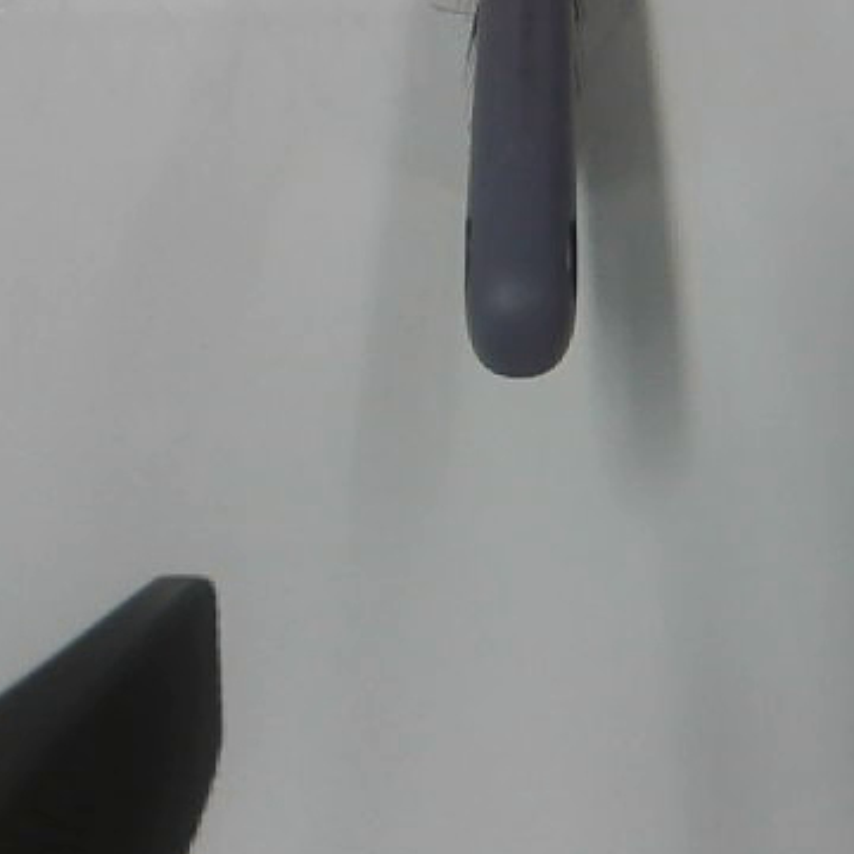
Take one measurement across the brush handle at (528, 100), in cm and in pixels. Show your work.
Real size: about 2.5 cm
Edge pixels: (473, 100), (570, 100)
Size in the image = 570 - 473 = 97 px
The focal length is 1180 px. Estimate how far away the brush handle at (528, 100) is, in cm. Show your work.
Distance = focal length * real size / size in the image = 1180 * 2.5 / 97 = 30.4 cm
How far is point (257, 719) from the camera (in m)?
0.357
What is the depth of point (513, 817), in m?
0.345
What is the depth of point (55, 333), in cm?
41.4
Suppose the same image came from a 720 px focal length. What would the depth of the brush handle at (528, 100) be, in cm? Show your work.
Distance = focal length * real size / size in the image = 720 * 2.5 / 97 = 18.6 cm
